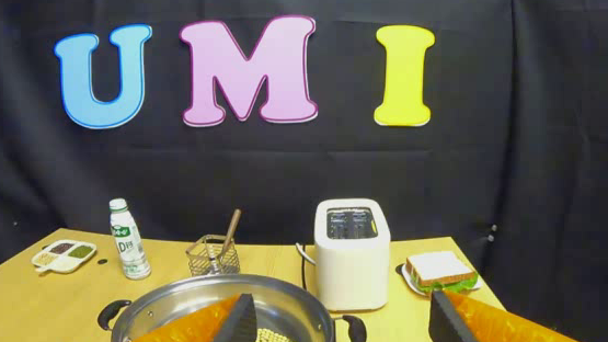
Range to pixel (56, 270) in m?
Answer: 0.668
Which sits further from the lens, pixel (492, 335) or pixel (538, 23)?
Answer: pixel (538, 23)
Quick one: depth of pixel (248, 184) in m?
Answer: 0.994
